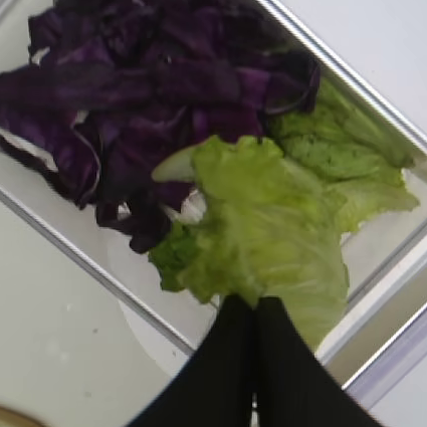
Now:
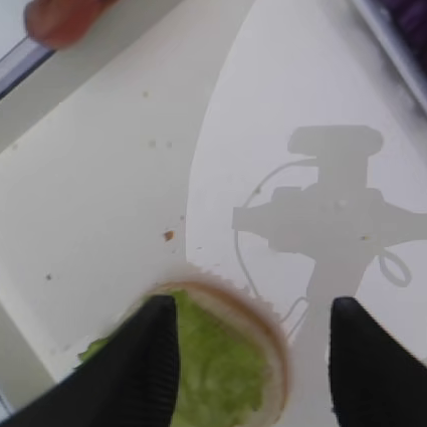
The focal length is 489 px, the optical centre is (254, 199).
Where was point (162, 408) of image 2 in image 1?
on the gripper
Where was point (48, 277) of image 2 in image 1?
out of view
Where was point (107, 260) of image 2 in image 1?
out of view
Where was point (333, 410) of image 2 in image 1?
on the gripper
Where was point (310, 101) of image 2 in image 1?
[18, 233]
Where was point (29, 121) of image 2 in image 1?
out of view
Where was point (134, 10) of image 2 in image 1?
out of view
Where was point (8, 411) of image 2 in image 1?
out of view
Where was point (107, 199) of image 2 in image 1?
out of view
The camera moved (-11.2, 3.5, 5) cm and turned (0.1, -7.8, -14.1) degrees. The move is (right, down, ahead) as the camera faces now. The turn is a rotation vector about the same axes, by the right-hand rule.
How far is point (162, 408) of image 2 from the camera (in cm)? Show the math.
Same point in image 1: it moves with the camera, so can't triangulate
Estimated depth: about 7.2 cm
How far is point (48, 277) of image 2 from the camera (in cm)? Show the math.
Same point in image 1: out of view, so can't triangulate
Estimated depth: about 25.1 cm
